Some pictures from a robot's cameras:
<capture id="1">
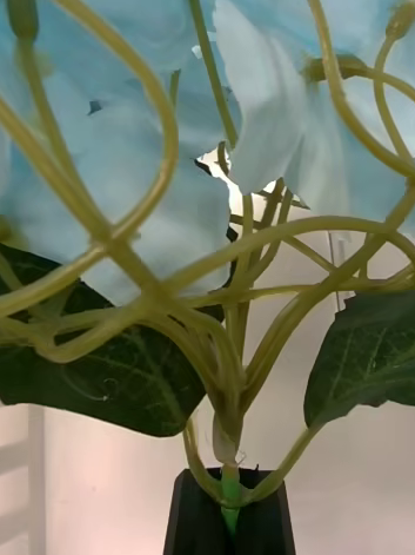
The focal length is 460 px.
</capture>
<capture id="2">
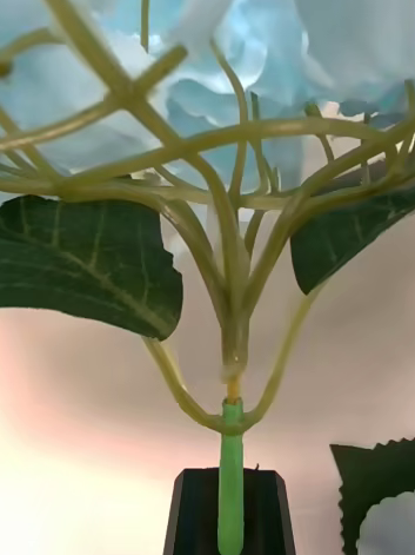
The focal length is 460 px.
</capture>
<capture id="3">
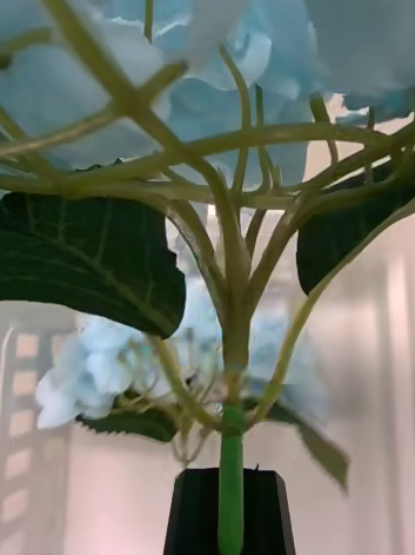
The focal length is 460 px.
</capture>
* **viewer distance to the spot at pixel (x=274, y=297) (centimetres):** 34.7
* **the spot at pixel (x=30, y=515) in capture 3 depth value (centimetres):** 33.5
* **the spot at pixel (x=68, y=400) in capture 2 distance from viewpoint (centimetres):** 16.5
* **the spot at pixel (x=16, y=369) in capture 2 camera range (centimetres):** 16.8
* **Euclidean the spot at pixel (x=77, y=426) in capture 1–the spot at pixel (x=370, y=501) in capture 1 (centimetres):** 12.4
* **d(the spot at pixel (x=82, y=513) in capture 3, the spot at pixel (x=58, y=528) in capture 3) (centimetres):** 2.0
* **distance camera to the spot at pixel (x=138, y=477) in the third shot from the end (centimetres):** 19.2
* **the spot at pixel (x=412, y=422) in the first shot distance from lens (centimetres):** 16.4
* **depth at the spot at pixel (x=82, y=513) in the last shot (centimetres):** 35.7
